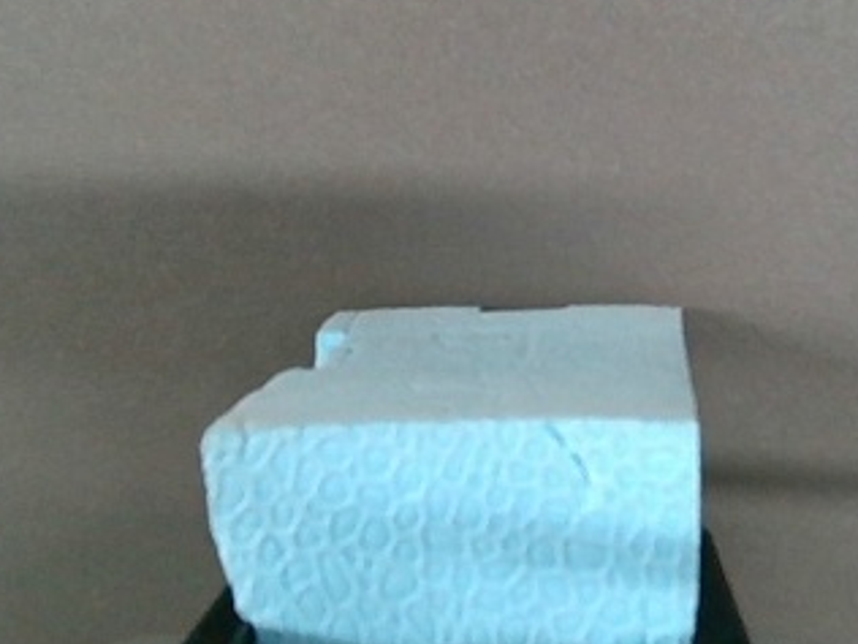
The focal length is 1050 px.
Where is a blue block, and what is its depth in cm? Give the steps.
Position in the image: (457, 506)
Edge pixels: (234, 589), (696, 589)
Span in pixels = 696 - 234 = 462 px
Actual span ~ 5.4 cm
Distance = focal length * actual span / span in pixels = 1050 * 5.4 / 462 = 12.3 cm
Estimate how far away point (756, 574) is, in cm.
19.2
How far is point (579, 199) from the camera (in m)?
0.18
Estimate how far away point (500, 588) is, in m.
0.12
